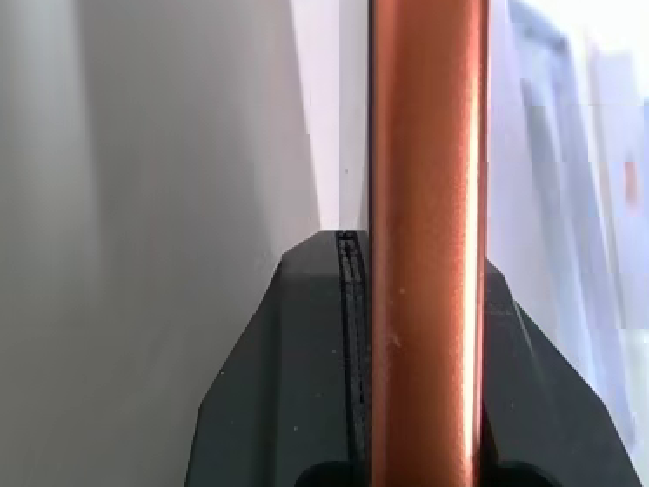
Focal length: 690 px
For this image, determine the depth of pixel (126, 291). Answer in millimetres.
92
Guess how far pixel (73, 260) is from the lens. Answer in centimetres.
8.7
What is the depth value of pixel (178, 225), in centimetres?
10.2
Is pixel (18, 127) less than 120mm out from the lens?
yes
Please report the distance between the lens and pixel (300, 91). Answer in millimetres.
136
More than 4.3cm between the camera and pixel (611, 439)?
yes
